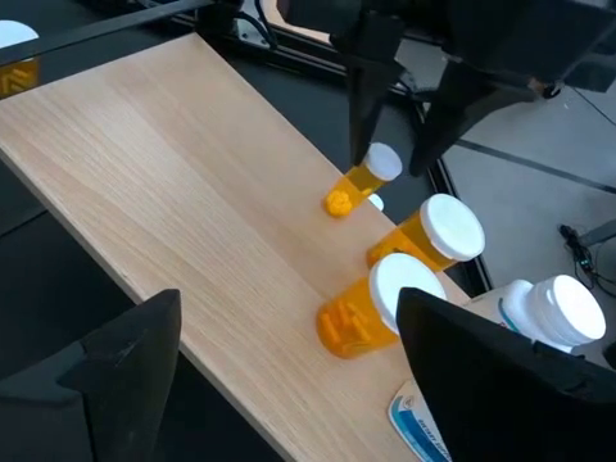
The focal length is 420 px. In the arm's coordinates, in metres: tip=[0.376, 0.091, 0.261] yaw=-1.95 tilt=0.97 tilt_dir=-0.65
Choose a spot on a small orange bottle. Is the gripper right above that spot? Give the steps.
Small orange bottle: pixel (356, 322)
Where the gripper would land: (178, 394)
Offset right in the picture ≈ 0.088 m
Offset up in the picture ≈ 0.038 m
Picture right, in the arm's axes = (cos(yaw), sin(yaw)) = (cos(-1.95), sin(-1.95)) = (-0.370, -0.929)
Picture up, in the arm's axes = (-sin(yaw), cos(yaw)) = (0.929, -0.370)
Move = offset right × picture right + offset up × picture up = 0.088 × (-0.370, -0.929) + 0.038 × (0.929, -0.370) = (0.003, -0.096) m
Target = tip + move = (0.376, 0.091) + (0.003, -0.096) = (0.379, -0.005) m
Length of the move = √(0.003² + (-0.096)²) = 0.096 m
Lined up (within 0.02 m)? 0.096 ≥ 0.02, so no
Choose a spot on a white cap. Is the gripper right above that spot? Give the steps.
White cap: pixel (453, 229)
Where the gripper would land: (178, 394)
Offset right in the picture ≈ 0.147 m
Offset up in the picture ≈ 0.095 m
Picture right, in the arm's axes = (cos(yaw), sin(yaw)) = (cos(-1.95), sin(-1.95)) = (-0.370, -0.929)
Picture up, in the arm's axes = (-sin(yaw), cos(yaw)) = (0.929, -0.370)
Move = offset right × picture right + offset up × picture up = 0.147 × (-0.370, -0.929) + 0.095 × (0.929, -0.370) = (0.034, -0.172) m
Target = tip + move = (0.376, 0.091) + (0.034, -0.172) = (0.410, -0.081) m
Length of the move = √(0.034² + (-0.172)²) = 0.175 m
Lined up (within 0.02 m)? 0.175 ≥ 0.02, so no
